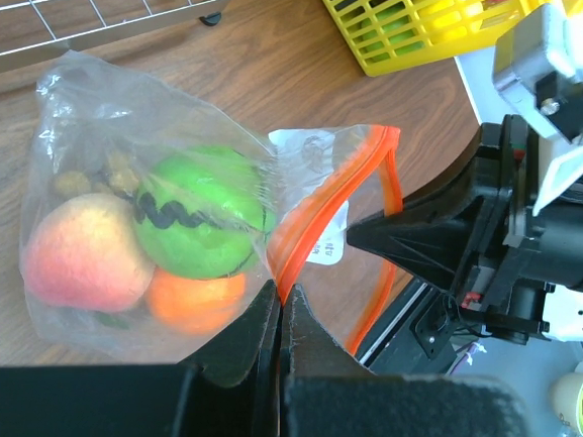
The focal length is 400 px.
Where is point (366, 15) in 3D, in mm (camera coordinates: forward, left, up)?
(434, -83, 226)

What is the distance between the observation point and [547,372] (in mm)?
763

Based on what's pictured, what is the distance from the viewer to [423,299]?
562mm

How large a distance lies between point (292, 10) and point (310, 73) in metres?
0.072

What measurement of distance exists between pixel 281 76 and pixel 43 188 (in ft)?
0.866

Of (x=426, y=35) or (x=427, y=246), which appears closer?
(x=427, y=246)

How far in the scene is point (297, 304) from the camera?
4.64 inches

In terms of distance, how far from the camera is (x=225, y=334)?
0.094 meters

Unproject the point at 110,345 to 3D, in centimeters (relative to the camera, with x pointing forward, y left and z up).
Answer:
(32.7, 14.9, -10.5)

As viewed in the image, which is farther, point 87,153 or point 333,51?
point 333,51

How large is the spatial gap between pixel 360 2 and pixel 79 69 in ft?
0.957

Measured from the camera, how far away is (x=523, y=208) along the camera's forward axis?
0.578 ft

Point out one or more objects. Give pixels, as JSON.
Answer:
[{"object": "orange-red zipper", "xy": [309, 219]}, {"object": "green round fruit", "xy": [201, 227]}]

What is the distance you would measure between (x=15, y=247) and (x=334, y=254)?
247 mm

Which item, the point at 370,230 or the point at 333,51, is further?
the point at 333,51

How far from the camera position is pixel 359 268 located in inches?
19.78

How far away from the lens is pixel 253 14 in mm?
427

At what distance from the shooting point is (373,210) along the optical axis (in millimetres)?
262
